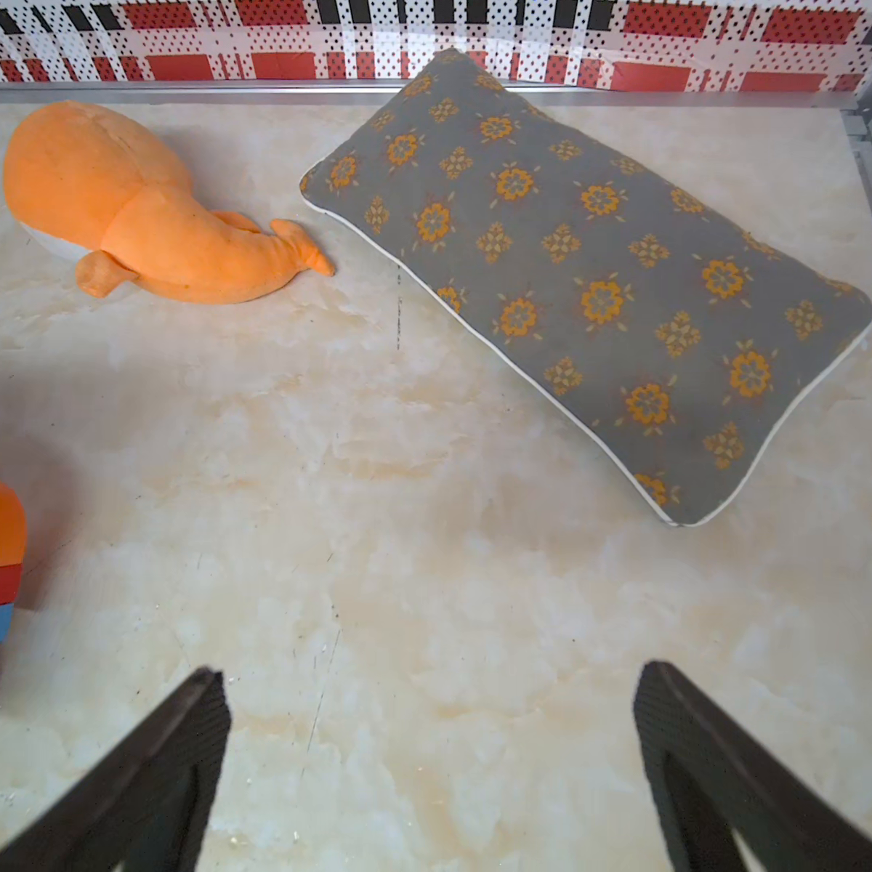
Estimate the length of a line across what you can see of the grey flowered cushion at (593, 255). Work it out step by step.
Real span ≈ 33.8 cm
Endpoints: (405, 87), (780, 421)
Span in pixels = √((780 − 405)² + (421 − 87)²) = 502 px
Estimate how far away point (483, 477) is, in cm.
31.0
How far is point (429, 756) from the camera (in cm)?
25.5
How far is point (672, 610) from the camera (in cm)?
27.3
